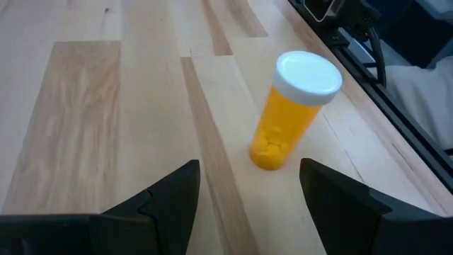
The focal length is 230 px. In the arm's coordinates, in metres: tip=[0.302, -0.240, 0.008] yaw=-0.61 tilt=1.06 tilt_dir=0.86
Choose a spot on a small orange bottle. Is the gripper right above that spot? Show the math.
Small orange bottle: at (307, 81)
Where the gripper would land: (242, 186)
Gap right in the picture ≈ 0.011 m
Gap up in the picture ≈ 0.012 m
Picture right, in the arm's axes = (cos(yaw), sin(yaw)) = (cos(-0.61), sin(-0.61)) = (0.820, -0.573)
Picture up, in the arm's axes = (-sin(yaw), cos(yaw)) = (0.573, 0.820)
Move = gap right * picture right + gap up * picture up = 0.011 * (0.820, -0.573) + 0.012 * (0.573, 0.820) = (0.016, 0.004) m
Goal = tip + move = (0.302, -0.240) + (0.016, 0.004) = (0.318, -0.236) m
Length of the move = sqrt(0.016^2 + 0.004^2) = 0.016 m
Lined up (within 0.02 m)? 0.016 < 0.02, so yes
